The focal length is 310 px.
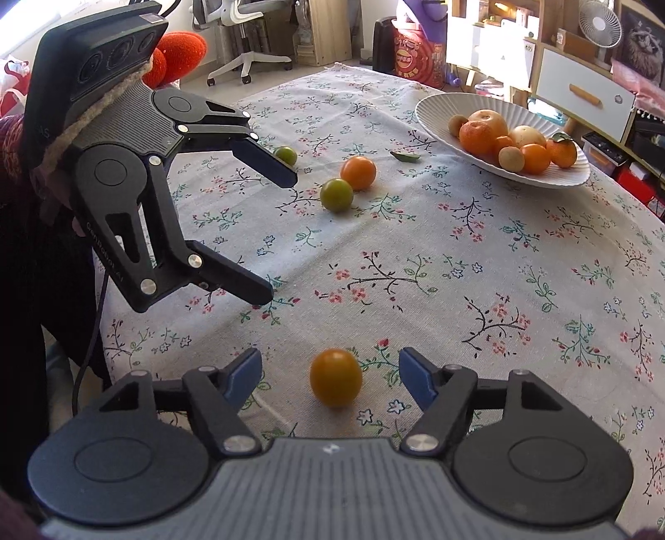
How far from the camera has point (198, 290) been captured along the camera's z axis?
0.224m

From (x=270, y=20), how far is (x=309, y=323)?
7.635 ft

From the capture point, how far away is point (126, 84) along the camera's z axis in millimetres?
121

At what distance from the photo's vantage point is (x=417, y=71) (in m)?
1.159

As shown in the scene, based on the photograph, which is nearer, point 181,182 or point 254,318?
point 254,318

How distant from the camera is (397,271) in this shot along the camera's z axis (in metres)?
0.218

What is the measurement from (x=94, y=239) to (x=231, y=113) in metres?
0.148

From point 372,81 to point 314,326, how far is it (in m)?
0.486

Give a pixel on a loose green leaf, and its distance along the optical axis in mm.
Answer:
[405, 157], 311 mm

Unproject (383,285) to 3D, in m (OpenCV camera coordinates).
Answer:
(0.037, 0.003, 0.211)

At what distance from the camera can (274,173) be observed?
219mm

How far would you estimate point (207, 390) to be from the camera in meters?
0.078

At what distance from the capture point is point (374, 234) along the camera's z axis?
0.789ft

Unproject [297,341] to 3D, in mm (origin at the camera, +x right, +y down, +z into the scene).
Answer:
(-20, 37, 191)

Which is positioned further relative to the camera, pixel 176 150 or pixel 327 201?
pixel 327 201

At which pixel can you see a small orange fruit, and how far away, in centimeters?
[336, 377], 15.1 centimeters

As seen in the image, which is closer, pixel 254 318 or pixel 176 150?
pixel 176 150

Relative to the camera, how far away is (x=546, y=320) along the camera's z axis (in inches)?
7.11

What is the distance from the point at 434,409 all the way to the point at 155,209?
0.140m
